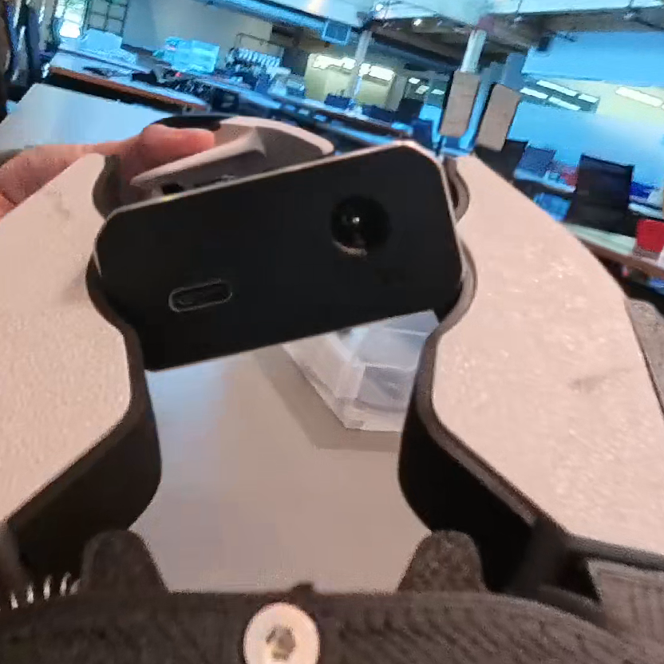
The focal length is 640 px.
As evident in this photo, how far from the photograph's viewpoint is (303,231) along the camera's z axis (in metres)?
0.090

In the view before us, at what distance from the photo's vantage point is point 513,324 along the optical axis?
89 millimetres

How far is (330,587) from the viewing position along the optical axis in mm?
319

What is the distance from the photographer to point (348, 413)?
0.450 metres

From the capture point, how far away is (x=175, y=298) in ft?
0.301
